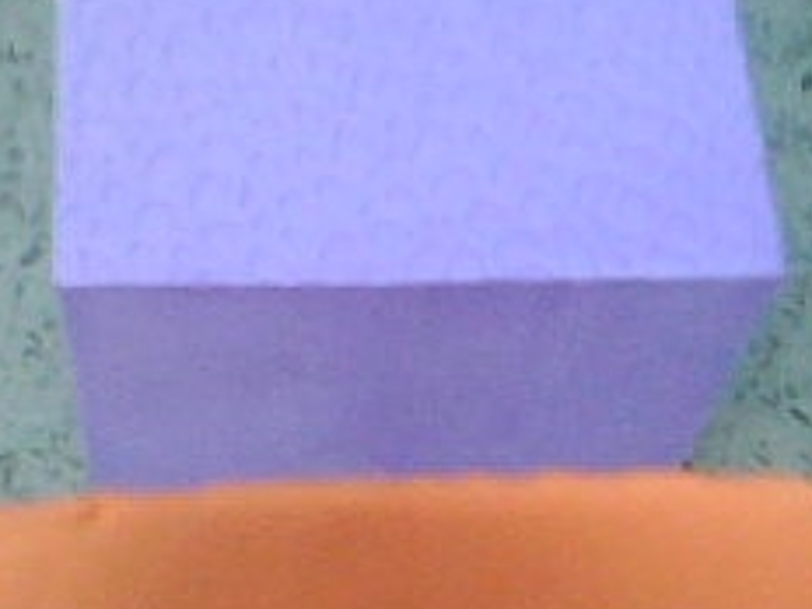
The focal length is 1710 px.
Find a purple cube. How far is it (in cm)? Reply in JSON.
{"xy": [414, 180], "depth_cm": 14.3}
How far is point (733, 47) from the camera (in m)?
0.151
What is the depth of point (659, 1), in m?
0.153
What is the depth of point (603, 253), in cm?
14.1
